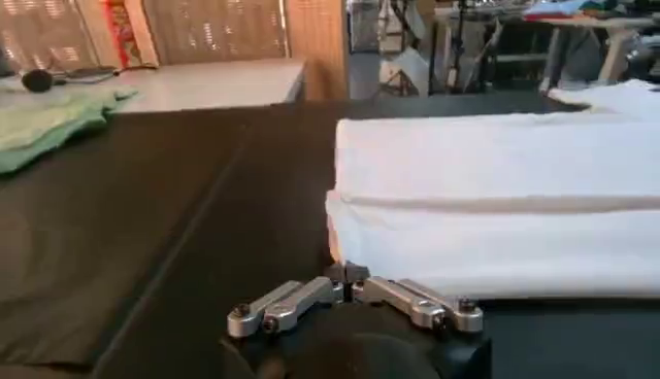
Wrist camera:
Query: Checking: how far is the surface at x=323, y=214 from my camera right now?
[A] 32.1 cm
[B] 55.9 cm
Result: [A] 32.1 cm
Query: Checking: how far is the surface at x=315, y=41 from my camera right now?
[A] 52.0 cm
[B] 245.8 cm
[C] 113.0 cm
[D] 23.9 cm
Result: [C] 113.0 cm
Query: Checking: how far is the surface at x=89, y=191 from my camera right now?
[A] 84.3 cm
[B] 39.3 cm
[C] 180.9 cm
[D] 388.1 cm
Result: [B] 39.3 cm
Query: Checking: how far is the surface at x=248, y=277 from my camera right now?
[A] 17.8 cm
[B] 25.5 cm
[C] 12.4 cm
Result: [B] 25.5 cm
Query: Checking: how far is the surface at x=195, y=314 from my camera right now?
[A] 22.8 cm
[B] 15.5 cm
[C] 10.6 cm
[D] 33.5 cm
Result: [A] 22.8 cm
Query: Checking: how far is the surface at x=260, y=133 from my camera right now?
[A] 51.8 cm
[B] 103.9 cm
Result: [A] 51.8 cm
